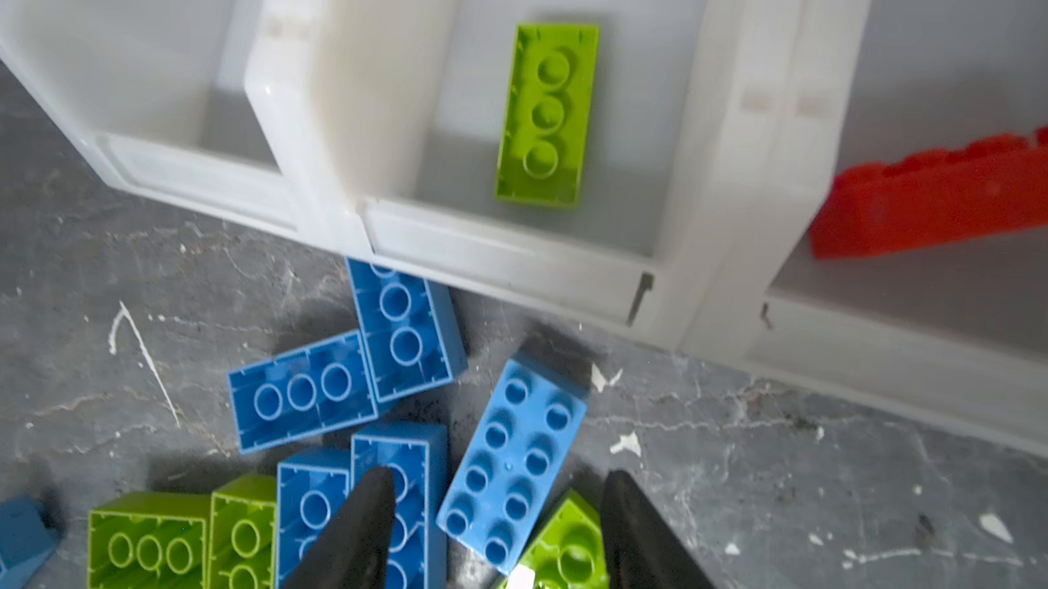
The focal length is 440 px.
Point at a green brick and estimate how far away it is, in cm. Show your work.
Position in the image: (547, 115)
Opposite edges: (535, 206), (558, 23)
Size in the image = √((558 − 535)² + (206 − 23)²) = 184 px
Real size ≈ 6.5 cm
Distance = focal length × real size ÷ size in the image = 440 × 6.5 ÷ 184 = 15.5 cm
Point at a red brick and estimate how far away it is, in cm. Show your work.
Position in the image: (984, 193)
Opposite edges: (968, 145), (985, 235)
Size in the image = √((985 − 968)² + (235 − 145)²) = 92 px
Real size ≈ 2.5 cm
Distance = focal length × real size ÷ size in the image = 440 × 2.5 ÷ 92 = 12.0 cm
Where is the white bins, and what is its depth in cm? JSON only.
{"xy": [318, 70], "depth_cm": 11.7}
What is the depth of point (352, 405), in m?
0.175
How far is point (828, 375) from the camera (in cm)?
11.9
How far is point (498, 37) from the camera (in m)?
0.182
